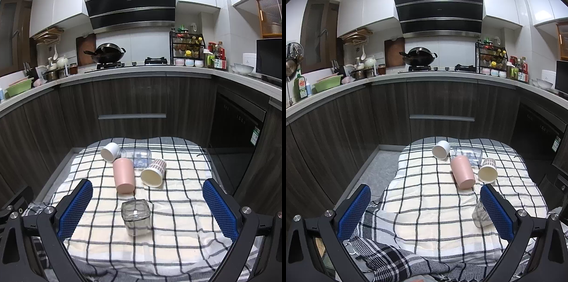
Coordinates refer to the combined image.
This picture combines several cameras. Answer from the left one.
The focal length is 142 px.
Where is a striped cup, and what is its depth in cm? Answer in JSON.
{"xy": [154, 172], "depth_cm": 43.9}
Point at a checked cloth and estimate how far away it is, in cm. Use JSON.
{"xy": [180, 203], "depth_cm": 39.5}
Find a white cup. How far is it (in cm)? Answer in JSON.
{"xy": [110, 152], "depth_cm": 55.3}
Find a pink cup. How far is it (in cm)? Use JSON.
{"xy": [123, 174], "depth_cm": 43.9}
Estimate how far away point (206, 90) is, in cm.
103.5
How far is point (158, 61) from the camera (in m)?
1.136
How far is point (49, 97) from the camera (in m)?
0.989
